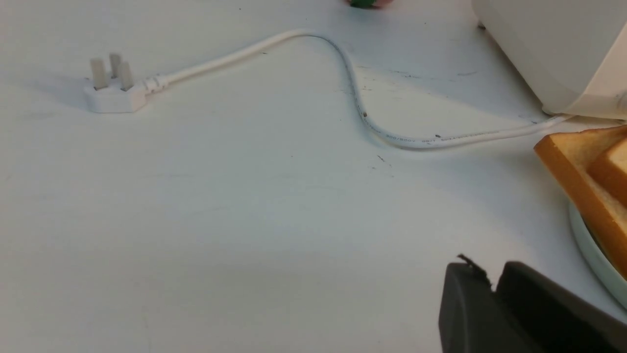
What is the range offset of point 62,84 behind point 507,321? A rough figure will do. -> 21cm
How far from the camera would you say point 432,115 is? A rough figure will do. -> 37cm
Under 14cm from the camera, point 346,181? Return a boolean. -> false
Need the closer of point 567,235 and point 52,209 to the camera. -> point 52,209
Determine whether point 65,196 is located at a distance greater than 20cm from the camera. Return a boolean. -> true
